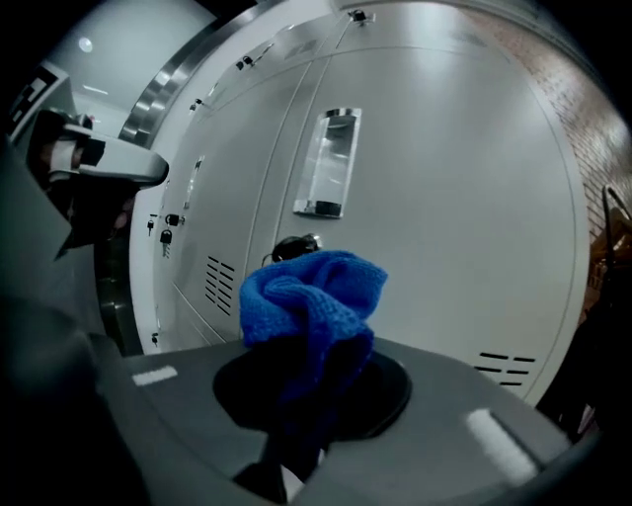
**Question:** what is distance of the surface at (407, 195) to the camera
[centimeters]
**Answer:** Roughly 8.6 centimeters

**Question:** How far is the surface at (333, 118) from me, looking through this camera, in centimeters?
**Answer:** Roughly 11.0 centimeters

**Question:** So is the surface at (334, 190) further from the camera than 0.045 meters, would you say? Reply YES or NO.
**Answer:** YES

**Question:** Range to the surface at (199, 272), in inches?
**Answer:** Roughly 7.6 inches

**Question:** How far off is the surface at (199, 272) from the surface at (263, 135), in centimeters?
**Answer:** Roughly 20.9 centimeters

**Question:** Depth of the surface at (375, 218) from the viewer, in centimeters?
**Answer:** Roughly 9.4 centimeters

